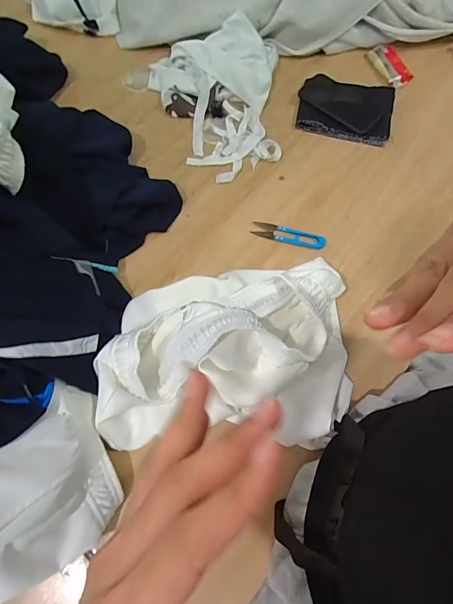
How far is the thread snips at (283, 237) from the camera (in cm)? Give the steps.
Edge pixels: (254, 227), (326, 244)
True size ≈ 12.1 cm
Size in the image = √((326 - 254)² + (244 - 227)²) = 74 px
Focal length ≈ 370 px
Distance = focal length × true size / size in the image = 370 × 12.1 / 74 = 60.5 cm
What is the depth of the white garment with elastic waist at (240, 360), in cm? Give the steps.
Edge pixels: (95, 359), (348, 359)
True size ≈ 33.2 cm
Size in the image = 348 - 95 = 253 px
Distance = focal length × true size / size in the image = 370 × 33.2 / 253 = 48.6 cm
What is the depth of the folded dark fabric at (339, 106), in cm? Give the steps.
Edge pixels: (298, 97), (392, 115)
True size ≈ 18.0 cm
Size in the image = √((392 - 298)² + (115 - 97)²) = 96 px
Distance = focal length × true size / size in the image = 370 × 18.0 / 96 = 69.4 cm
